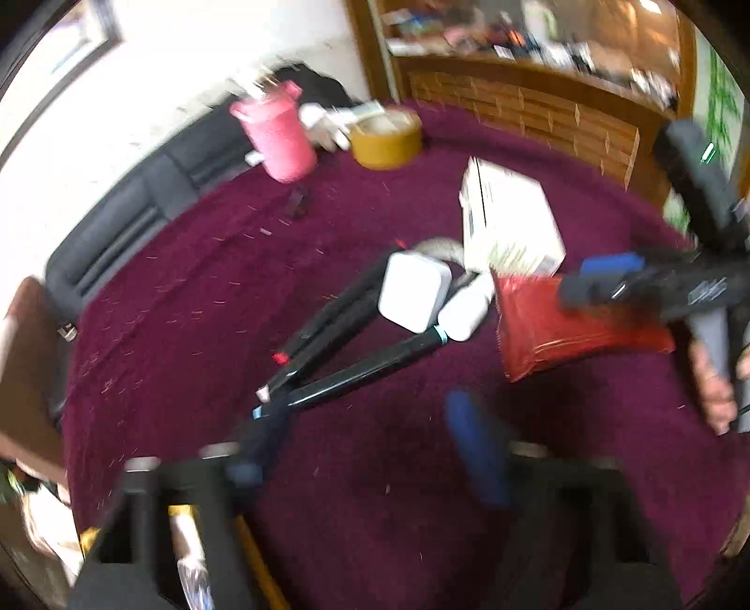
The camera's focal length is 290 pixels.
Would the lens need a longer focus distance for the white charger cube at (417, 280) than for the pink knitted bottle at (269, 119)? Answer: no
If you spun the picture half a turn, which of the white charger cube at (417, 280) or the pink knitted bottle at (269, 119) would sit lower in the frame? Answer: the pink knitted bottle
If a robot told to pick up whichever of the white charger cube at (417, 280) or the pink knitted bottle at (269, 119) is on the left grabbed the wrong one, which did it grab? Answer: the white charger cube
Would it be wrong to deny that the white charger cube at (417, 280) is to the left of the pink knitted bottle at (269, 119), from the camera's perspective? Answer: no
